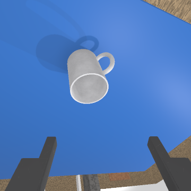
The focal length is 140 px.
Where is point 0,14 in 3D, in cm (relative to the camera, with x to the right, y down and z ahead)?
(-19.0, -16.1, 27.6)

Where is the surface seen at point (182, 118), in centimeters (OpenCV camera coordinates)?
(41.8, 11.1, 68.7)

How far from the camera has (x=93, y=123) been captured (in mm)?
574

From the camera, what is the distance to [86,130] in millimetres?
595

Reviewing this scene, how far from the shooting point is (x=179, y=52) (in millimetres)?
428

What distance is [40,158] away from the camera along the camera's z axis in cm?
9.4

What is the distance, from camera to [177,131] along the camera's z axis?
0.769 m

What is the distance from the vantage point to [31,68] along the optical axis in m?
0.363

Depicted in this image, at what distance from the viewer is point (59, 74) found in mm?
393

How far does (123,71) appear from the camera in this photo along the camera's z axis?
431 mm

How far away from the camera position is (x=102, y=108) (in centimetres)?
52.2
